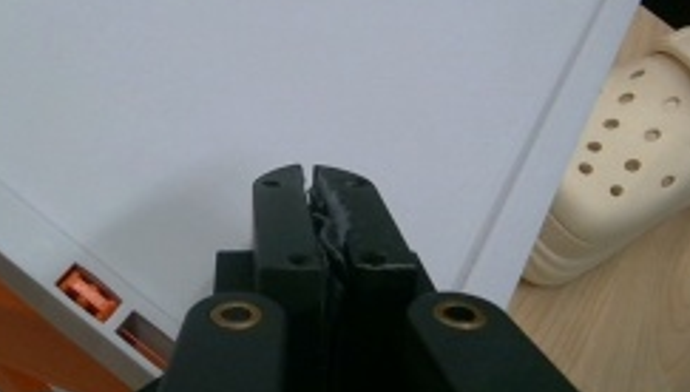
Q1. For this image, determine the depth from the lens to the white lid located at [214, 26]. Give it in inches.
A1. 5.1 inches

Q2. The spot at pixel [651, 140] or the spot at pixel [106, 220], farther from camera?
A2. The spot at pixel [651, 140]

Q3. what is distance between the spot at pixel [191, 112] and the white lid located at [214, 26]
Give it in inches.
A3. 0.9 inches

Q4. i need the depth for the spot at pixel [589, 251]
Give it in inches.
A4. 13.1 inches

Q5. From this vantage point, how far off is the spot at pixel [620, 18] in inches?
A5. 7.5 inches

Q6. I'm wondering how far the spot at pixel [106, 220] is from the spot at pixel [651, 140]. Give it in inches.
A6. 12.7 inches

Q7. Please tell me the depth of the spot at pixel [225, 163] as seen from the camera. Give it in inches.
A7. 4.5 inches

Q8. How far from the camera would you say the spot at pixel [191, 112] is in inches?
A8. 4.6 inches

